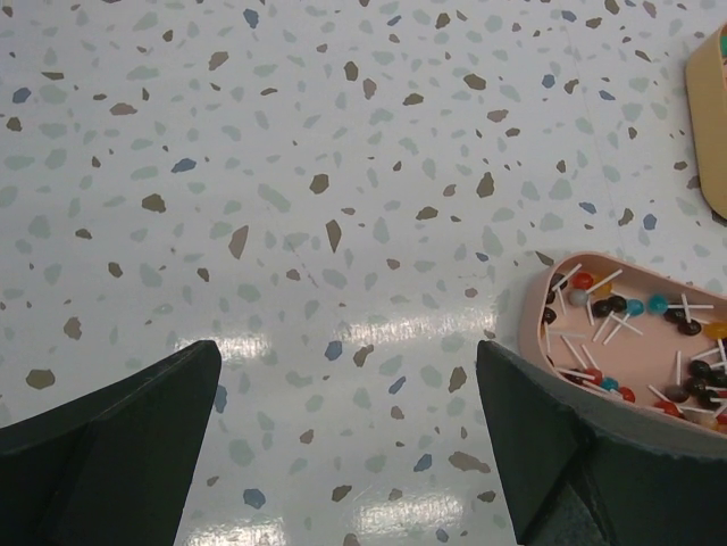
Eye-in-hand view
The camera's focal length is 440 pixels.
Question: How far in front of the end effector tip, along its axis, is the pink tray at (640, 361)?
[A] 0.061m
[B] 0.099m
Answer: [B]

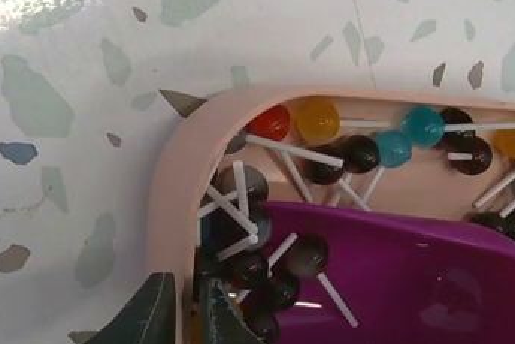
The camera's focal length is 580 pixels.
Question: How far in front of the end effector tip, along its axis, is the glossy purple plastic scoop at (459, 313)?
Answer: 0.017m.

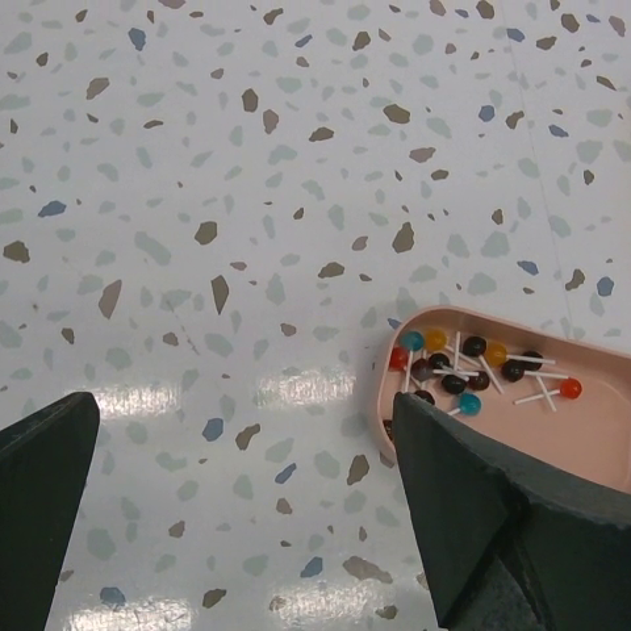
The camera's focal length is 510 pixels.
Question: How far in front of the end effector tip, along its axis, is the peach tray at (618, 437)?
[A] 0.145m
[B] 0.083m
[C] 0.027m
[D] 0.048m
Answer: [B]

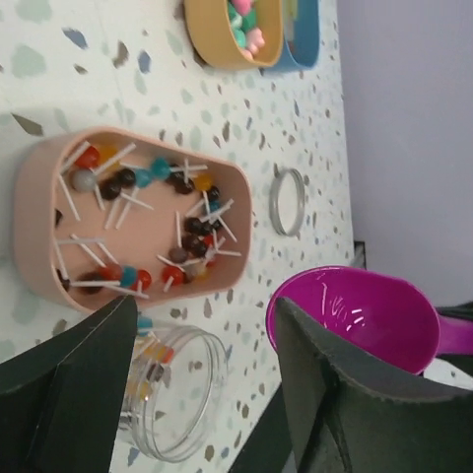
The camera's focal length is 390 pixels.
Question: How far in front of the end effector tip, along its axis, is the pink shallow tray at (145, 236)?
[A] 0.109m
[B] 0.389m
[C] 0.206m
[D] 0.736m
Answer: [A]

